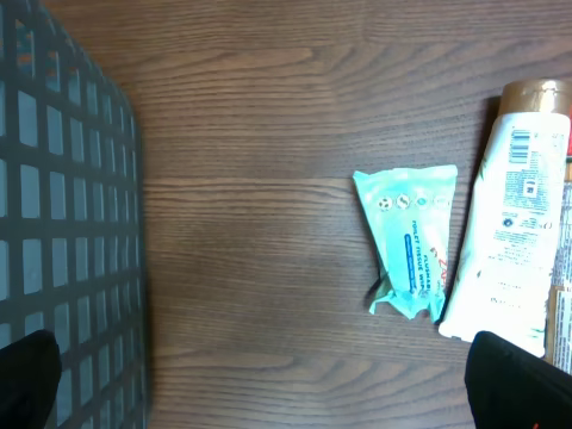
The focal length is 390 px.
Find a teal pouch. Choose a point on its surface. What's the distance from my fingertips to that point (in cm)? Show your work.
Where the fingertips would meet: at (252, 352), depth ~ 9.5 cm
Teal pouch: at (404, 194), depth ~ 31.5 cm
Forward = object depth - fingertip depth = 31.5 - 9.5 = 22.0 cm
Right of the fingertips ~ 12.2 cm
Down from the fingertips ~ -5.1 cm
Total distance = sqrt(forward**2 + right**2 + down**2) = sqrt(22.0**2 + 12.2**2 + (-5.1)**2) = 25.7 cm
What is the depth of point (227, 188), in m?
0.37
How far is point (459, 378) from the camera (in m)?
0.33
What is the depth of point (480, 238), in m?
0.31
